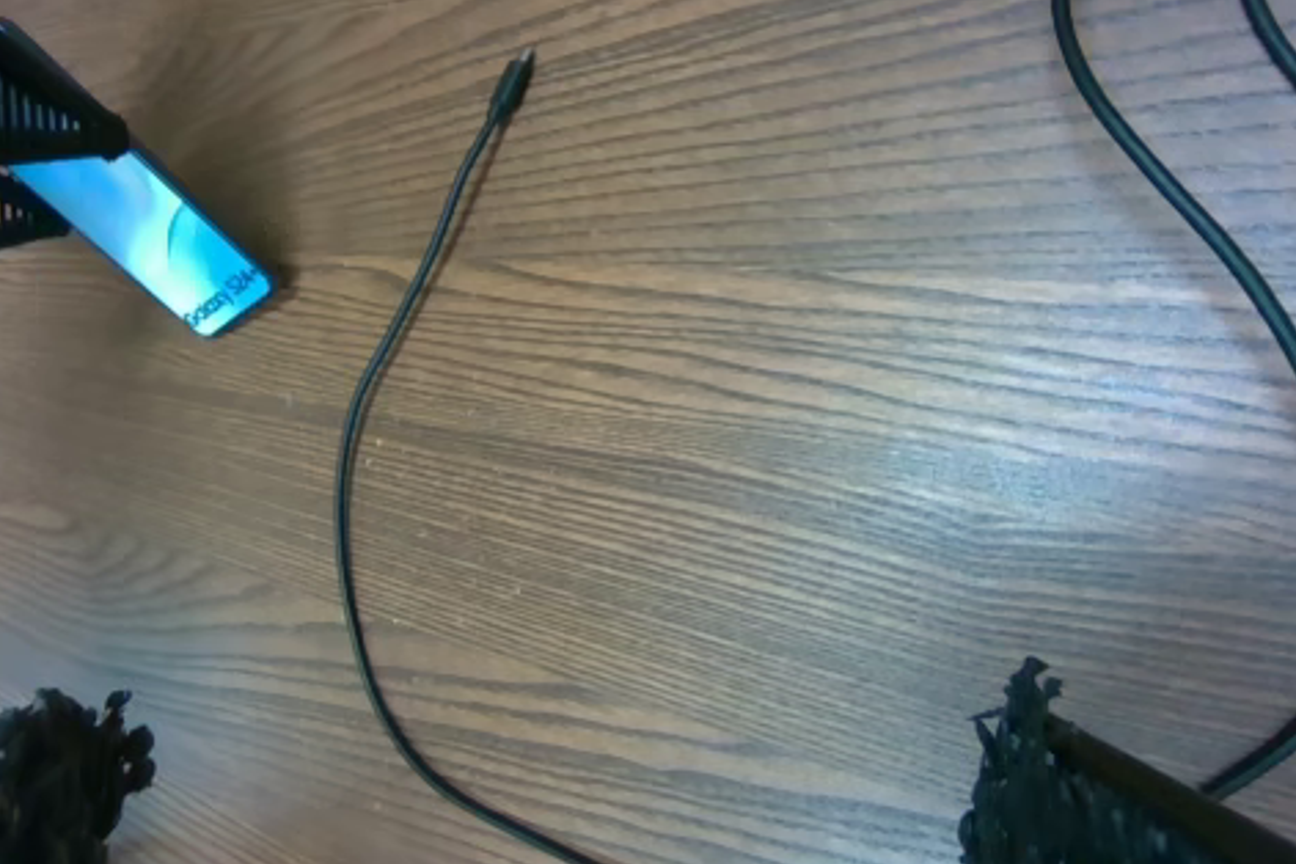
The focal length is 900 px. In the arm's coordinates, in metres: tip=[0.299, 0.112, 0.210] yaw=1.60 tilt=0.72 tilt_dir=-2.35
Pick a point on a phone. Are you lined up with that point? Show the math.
Phone: at (119, 199)
Spot straight below the gripper: (917, 571)
Error right in the picture ≈ -0.339 m
Error up in the picture ≈ 0.159 m
Picture right, in the arm's axes = (cos(yaw), sin(yaw)) = (cos(1.60), sin(1.60)) = (-0.029, 1.000)
Picture up, in the arm's axes = (-sin(yaw), cos(yaw)) = (-1.000, -0.029)
Move = error right * picture right + error up * picture up = -0.339 * (-0.029, 1.000) + 0.159 * (-1.000, -0.029) = (-0.149, -0.344) m
Goal = tip + move = (0.299, 0.112) + (-0.149, -0.344) = (0.150, -0.232) m
Length of the move = sqrt((-0.149)^2 + (-0.344)^2) = 0.375 m
Lined up (within 0.02 m)? 0.375 >= 0.02, so no
